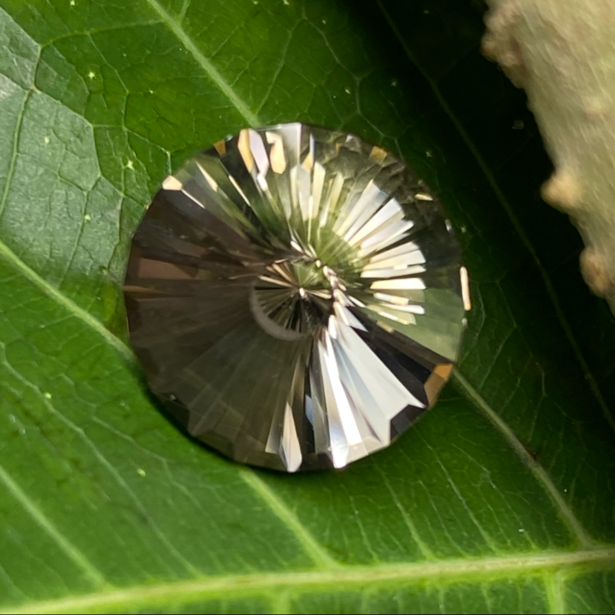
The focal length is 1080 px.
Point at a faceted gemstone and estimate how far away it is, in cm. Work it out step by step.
Pixel: (294, 298)
Edge pixels: (252, 130), (339, 465)
Size in pixels = √((339 - 252)² + (465 - 130)²) = 346 px
Real size ≈ 1.5 cm
Distance = focal length · real size / size in pixels = 1080 · 1.5 / 346 = 4.7 cm
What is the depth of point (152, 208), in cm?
4.7
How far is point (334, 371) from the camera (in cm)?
4.6
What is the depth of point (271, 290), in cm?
4.6
